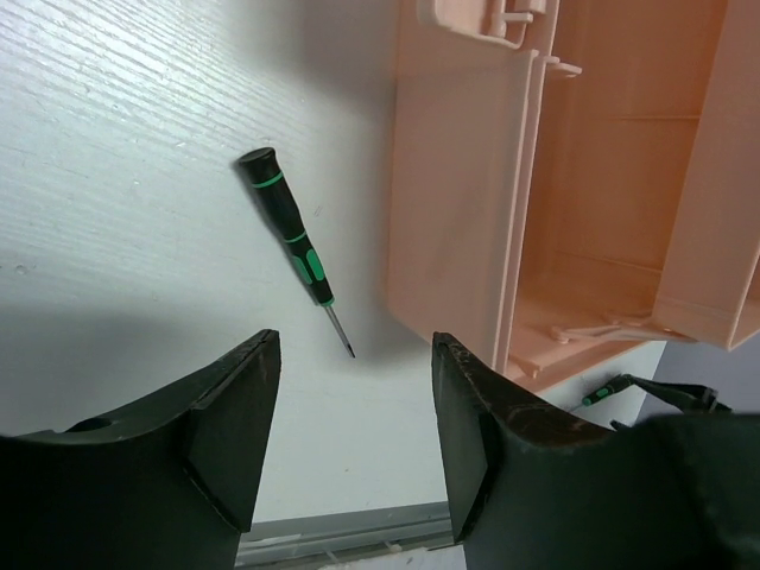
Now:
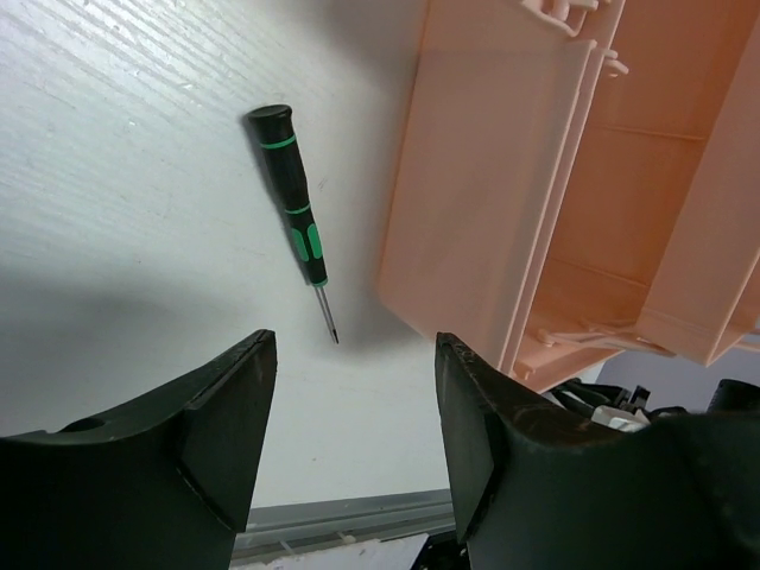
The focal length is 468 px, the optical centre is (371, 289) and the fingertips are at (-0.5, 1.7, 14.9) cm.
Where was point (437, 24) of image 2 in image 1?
[407, 50]
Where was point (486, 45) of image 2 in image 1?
[448, 65]
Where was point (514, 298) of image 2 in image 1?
[498, 299]
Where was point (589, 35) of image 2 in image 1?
[531, 45]
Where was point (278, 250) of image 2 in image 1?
[283, 277]
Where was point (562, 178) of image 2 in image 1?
[524, 183]
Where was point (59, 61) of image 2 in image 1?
[71, 141]
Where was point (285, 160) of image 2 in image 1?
[276, 196]
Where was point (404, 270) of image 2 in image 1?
[406, 282]
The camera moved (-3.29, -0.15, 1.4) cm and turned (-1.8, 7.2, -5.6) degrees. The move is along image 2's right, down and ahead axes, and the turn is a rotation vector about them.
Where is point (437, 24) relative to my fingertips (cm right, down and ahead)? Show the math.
Same point in image 1: (407, 50)
Lens distortion: small
With the camera's turn undone = (407, 50) rotated by (1.8, -7.2, 5.6) degrees = (372, 34)
Disparity in x = 372 - 437 = -65 px
Pixels from centre = 372 - 371 = 1 px
Depth = (focal length · move right - pixels from centre · move ahead) / disparity = (468 · (-3.29) - 1 · 1.4) / (-65) = (-1539.72 - 1.4) / (-65) = -1541.12 / (-65) = 23.7 cm
Right of the camera ≈ 3.4 cm
Down from the camera ≈ -13.6 cm
Offset = (right, down, depth) - fingertips = (3.4, -13.6, 23.7) - (-0.5, 1.7, 14.9) = (3.9, -15.3, 8.8) cm
If I closed now, would that point be between the fingertips? no
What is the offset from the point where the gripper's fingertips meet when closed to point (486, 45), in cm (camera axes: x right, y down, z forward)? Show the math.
Same point in image 1: (448, 65)
Lens distortion: small
With the camera's turn undone = (448, 65) rotated by (1.8, -7.2, 5.6) degrees = (411, 56)
Disparity in x = 411 - 486 = -75 px
Pixels from centre = 411 - 371 = 40 px
Depth = (focal length · move right - pixels from centre · move ahead) / disparity = (468 · (-3.29) - 40 · 1.4) / (-75) = (-1539.72 - 56) / (-75) = -1595.72 / (-75) = 21.3 cm
Right of the camera = (x - centre x) · depth / focal length = (486 - 371) · 21.3 / 468 = 5.2 cm
Down from the camera = (y - centre y) · depth / focal length = (45 - 289) · 21.3 / 468 = -11.1 cm
Offset = (right, down, depth) - fingertips = (5.2, -11.1, 21.3) - (-0.5, 1.7, 14.9) = (5.7, -12.8, 6.4) cm
If I closed now, would that point be between the fingertips? no
